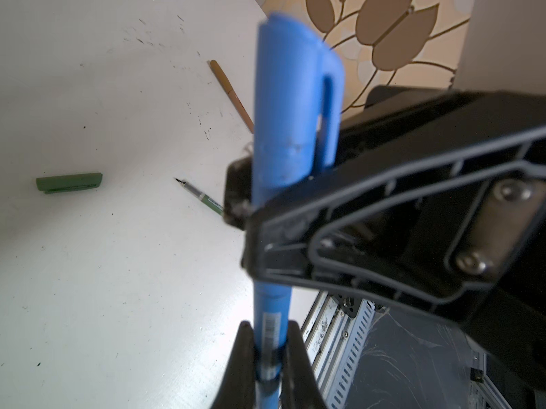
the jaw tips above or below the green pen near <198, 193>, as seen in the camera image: below
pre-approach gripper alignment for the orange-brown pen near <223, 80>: 77 mm left, then 90 mm up
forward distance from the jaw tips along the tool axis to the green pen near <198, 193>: 246 mm
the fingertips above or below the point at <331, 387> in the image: above
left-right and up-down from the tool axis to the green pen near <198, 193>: 101 mm left, then 50 mm down
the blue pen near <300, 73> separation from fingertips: 91 mm
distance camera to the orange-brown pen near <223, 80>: 411 mm
